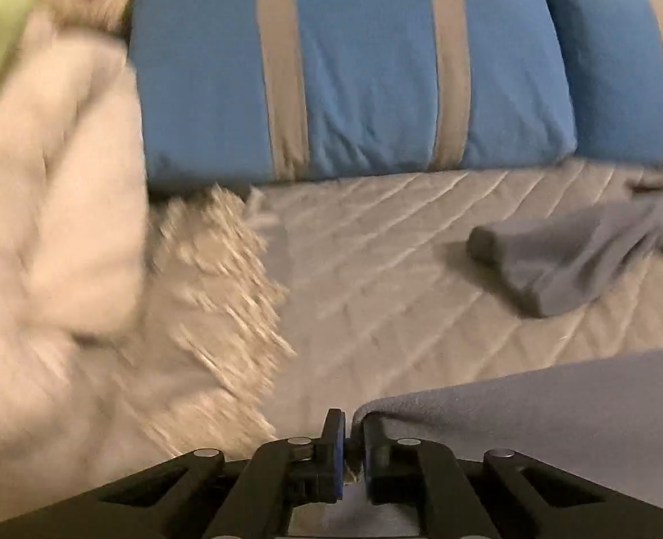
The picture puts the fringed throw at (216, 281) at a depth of 38.6 cm.
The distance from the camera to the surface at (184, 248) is 42.3 cm.
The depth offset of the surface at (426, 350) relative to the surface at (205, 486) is 23.6 cm.
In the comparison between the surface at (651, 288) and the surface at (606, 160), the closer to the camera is the surface at (651, 288).
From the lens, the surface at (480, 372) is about 28.8 cm away.
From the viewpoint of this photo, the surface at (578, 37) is 46.3 cm away.
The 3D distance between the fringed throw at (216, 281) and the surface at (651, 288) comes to 41.5 cm.
